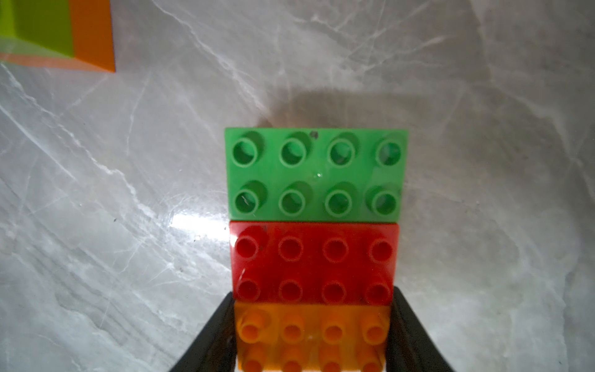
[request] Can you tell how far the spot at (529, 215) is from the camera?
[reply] Maybe 11.4 centimetres.
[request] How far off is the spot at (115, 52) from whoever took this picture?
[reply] Looks like 10.5 centimetres.
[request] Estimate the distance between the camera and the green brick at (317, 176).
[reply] Estimated at 7.2 centimetres.
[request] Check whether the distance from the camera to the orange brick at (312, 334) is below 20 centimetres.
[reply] yes
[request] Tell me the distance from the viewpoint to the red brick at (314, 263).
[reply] Maybe 7.7 centimetres.
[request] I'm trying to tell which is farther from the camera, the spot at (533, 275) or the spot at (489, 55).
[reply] The spot at (533, 275) lies farther out.
